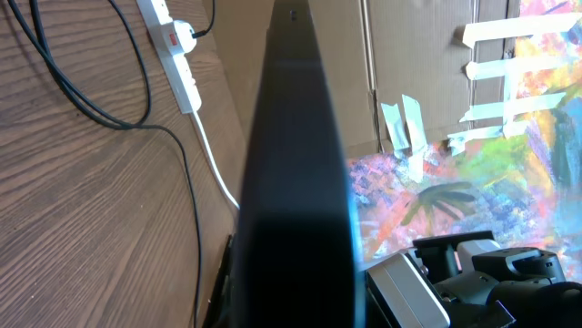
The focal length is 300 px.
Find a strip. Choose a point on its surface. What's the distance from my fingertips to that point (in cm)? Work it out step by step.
Where the fingertips would meet: pixel (288, 269), depth ≈ 9.5 cm
Strip: pixel (487, 110), depth ≈ 96.6 cm
Forward = object depth - fingertip depth = 96.6 - 9.5 = 87.1 cm
Right of the fingertips ≈ 64.8 cm
Down from the fingertips ≈ -21.1 cm
Total distance = √(forward² + right² + down²) = √(87.1² + 64.8² + (-21.1)²) = 110.6 cm
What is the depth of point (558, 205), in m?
1.13
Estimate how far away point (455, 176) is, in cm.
107.1
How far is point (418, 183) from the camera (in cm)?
108.3
